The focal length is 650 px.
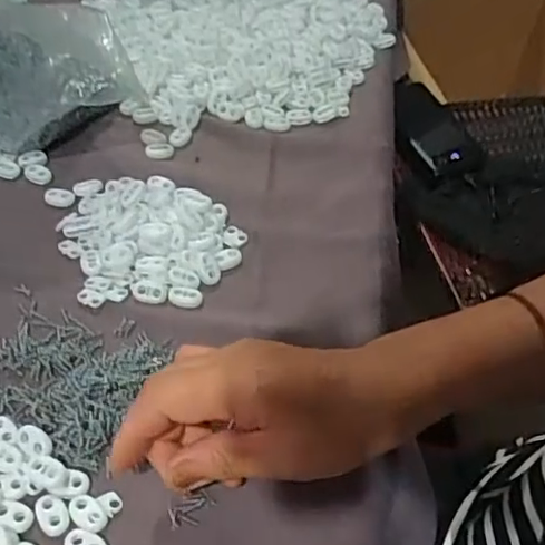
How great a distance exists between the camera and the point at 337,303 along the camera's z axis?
429 millimetres

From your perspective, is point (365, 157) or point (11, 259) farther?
point (365, 157)

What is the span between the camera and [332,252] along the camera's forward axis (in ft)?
1.530

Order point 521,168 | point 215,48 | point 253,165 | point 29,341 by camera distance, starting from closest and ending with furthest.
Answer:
point 29,341 → point 253,165 → point 215,48 → point 521,168

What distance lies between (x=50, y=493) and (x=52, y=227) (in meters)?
0.206

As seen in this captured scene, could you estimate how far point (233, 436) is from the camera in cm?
29.2

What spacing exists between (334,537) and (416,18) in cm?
112.2

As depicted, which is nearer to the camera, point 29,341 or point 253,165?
point 29,341

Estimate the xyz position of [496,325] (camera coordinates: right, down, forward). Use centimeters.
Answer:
(11.5, 2.9, 34.8)

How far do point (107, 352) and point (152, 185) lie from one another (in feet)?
0.481

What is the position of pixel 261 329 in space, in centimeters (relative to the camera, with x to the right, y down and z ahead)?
(-0.7, 3.6, 41.0)

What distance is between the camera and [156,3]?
659mm

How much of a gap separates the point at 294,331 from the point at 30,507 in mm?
188

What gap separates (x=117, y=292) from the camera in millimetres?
418

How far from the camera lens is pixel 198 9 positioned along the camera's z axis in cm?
65.6

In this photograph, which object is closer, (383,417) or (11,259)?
(383,417)

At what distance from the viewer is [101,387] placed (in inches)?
14.02

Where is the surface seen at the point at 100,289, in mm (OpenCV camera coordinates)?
(-112, 11, 418)

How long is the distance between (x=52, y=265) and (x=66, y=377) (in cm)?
9.6

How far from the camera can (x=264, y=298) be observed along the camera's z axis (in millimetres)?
431

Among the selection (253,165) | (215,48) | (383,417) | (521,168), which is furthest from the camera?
(521,168)

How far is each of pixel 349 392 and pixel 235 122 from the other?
33.3cm

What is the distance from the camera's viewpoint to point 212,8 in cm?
65.3
